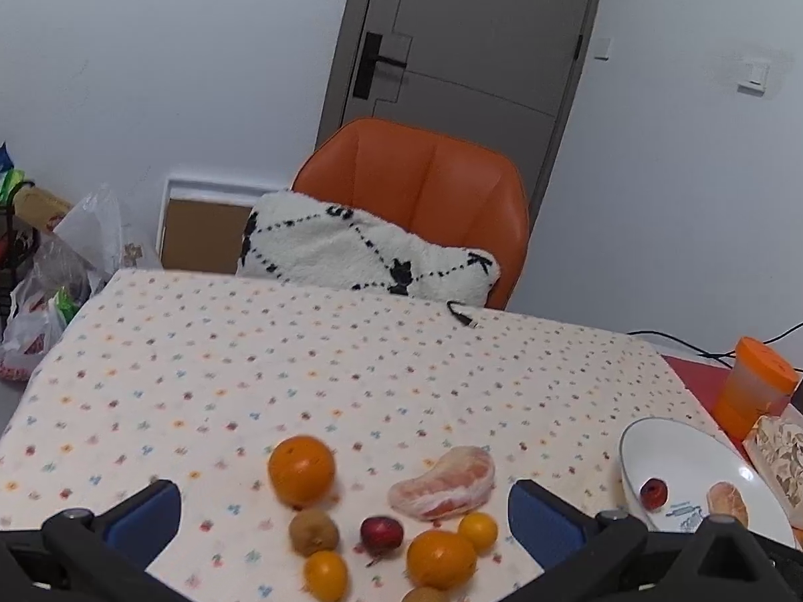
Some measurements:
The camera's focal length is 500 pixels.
(1) To pick up the brown kiwi at column 312, row 533, how wide is it across, in cm?
Solution: 2.5 cm
(2) Which one is deeper in the image, the brown kiwi at column 312, row 533 or the small red fruit at column 654, row 491?
Solution: The small red fruit
